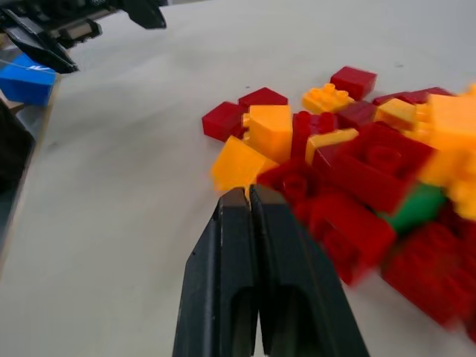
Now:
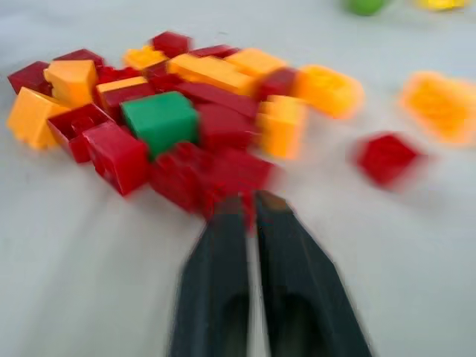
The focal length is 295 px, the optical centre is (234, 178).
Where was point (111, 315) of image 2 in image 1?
out of view
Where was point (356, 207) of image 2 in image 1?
out of view
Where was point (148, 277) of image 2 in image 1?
out of view
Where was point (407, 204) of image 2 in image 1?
out of view
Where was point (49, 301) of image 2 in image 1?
out of view
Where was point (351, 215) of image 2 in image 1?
out of view
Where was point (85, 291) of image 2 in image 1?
out of view
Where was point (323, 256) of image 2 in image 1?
on the gripper
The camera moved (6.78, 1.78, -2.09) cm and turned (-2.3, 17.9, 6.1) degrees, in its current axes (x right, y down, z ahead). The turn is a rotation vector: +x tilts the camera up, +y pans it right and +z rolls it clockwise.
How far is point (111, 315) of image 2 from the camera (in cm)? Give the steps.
Match in image 1: out of view, so can't triangulate
Depth ~ 12.7 cm
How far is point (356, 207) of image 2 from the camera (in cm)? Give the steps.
Match in image 1: out of view, so can't triangulate
Depth ~ 16.7 cm
